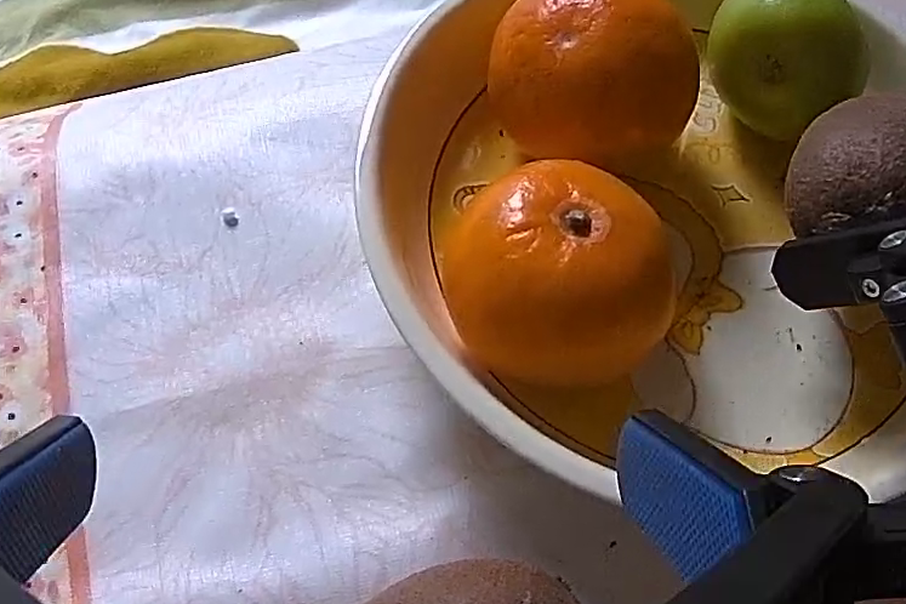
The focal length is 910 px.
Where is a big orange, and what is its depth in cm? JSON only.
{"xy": [554, 268], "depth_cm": 20.1}
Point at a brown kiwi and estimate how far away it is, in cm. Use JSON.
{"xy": [871, 159], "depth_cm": 19.7}
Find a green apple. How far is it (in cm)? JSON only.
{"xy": [784, 44], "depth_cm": 23.9}
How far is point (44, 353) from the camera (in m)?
0.253
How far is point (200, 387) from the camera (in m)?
0.244
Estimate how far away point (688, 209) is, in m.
0.258
